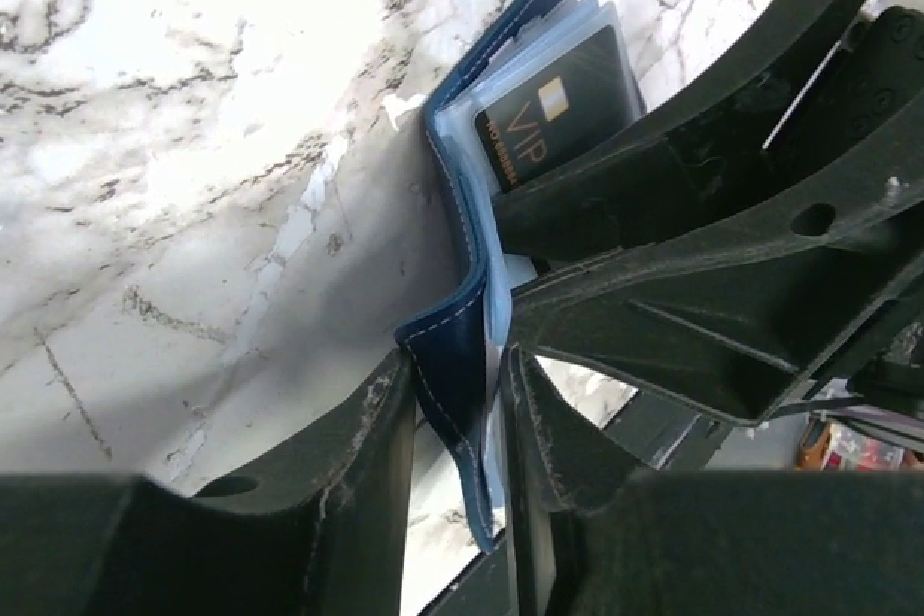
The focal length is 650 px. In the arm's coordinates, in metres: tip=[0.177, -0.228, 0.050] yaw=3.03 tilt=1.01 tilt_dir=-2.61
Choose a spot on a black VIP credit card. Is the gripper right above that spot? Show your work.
Black VIP credit card: pixel (565, 109)
Going straight down, the gripper lands at: (463, 362)
Error right in the picture ≈ 0.072 m
Error up in the picture ≈ 0.051 m
Picture right, in the arm's axes = (cos(yaw), sin(yaw)) = (cos(3.03), sin(3.03)) = (-0.994, 0.111)
Picture up, in the arm's axes = (-sin(yaw), cos(yaw)) = (-0.111, -0.994)
Move = error right * picture right + error up * picture up = 0.072 * (-0.994, 0.111) + 0.051 * (-0.111, -0.994) = (-0.077, -0.043) m
Goal = tip + move = (0.177, -0.228) + (-0.077, -0.043) = (0.100, -0.271) m
Length of the move = sqrt((-0.077)^2 + (-0.043)^2) = 0.088 m
Lined up (within 0.02 m)? 0.088 >= 0.02, so no
